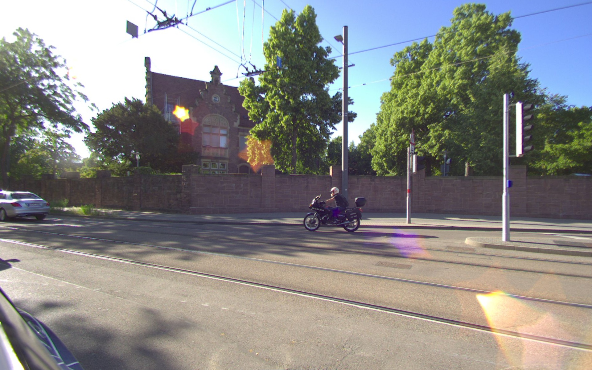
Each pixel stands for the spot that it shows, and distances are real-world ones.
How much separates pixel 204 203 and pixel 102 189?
10.3 m

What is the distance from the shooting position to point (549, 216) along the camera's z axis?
1548 cm

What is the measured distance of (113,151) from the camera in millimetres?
27659

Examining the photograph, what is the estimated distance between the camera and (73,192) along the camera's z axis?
981 inches

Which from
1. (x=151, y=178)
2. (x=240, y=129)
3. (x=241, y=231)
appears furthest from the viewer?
(x=240, y=129)

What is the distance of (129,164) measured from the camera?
31.5m

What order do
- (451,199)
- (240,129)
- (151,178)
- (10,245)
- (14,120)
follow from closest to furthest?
(10,245) < (451,199) < (151,178) < (14,120) < (240,129)

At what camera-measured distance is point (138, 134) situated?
27300 millimetres

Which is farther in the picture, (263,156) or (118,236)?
(263,156)

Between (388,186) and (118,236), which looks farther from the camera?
(388,186)

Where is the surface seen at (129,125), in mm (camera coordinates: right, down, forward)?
(-14277, -5036, 27130)

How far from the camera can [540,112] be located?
744 inches

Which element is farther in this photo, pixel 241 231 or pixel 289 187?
pixel 289 187

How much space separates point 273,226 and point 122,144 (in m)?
19.1

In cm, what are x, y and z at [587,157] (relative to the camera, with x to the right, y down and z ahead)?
(2146, -186, 2231)

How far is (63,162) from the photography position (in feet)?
163

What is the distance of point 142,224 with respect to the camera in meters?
14.6

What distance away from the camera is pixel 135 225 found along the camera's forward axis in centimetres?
1402

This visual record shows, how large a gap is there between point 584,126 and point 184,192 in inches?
1139

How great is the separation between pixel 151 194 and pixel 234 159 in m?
23.8

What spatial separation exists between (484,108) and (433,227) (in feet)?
38.2

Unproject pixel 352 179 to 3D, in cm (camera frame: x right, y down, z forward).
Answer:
(357, -22, 1800)

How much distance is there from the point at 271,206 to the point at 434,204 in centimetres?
943
